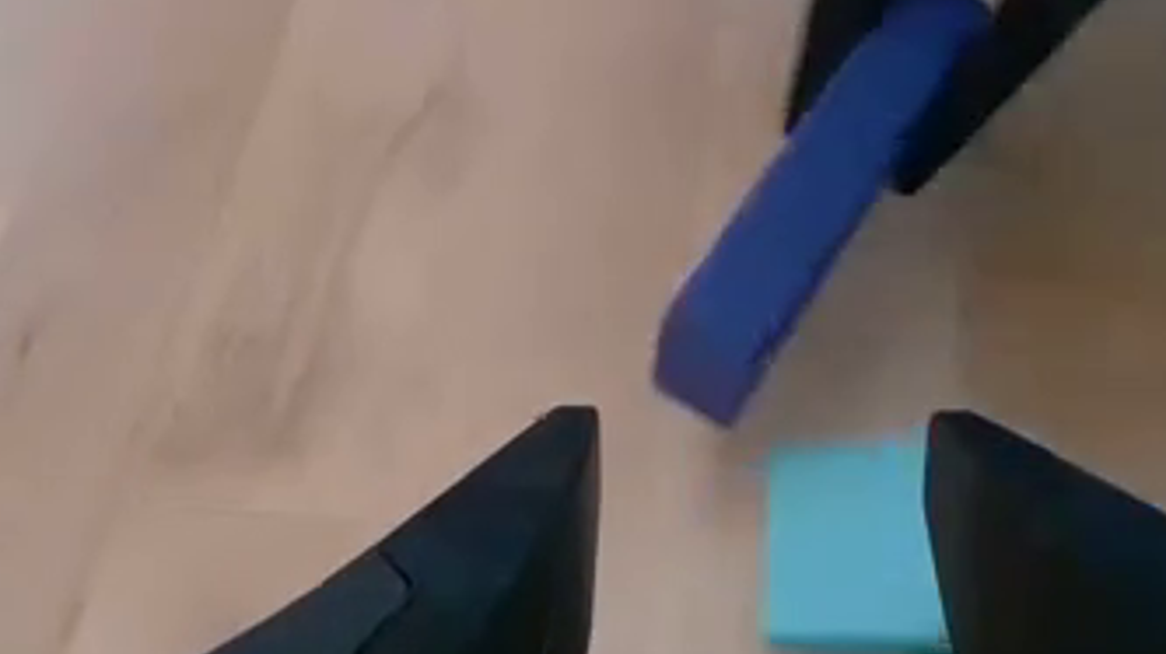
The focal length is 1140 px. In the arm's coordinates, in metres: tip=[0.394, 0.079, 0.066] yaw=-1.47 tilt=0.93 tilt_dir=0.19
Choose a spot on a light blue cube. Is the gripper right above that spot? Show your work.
Light blue cube: pixel (852, 589)
Going straight down, the gripper lands at: (792, 628)
Gap right in the image ≈ 0.009 m
Gap up in the image ≈ 0.005 m
Image right, in the arm's axes = (cos(yaw), sin(yaw)) = (cos(-1.47), sin(-1.47)) = (0.101, -0.995)
Image up, in the arm's axes = (-sin(yaw), cos(yaw)) = (0.995, 0.101)
Move = gap right × image right + gap up × image up = 0.009 × (0.101, -0.995) + 0.005 × (0.995, 0.101) = (0.006, -0.008) m
New position = tip + move = (0.394, 0.079) + (0.006, -0.008) = (0.400, 0.071) m
Length of the move = √(0.006² + (-0.008)²) = 0.010 m
Lined up (within 0.02 m)? 0.010 < 0.02, so yes
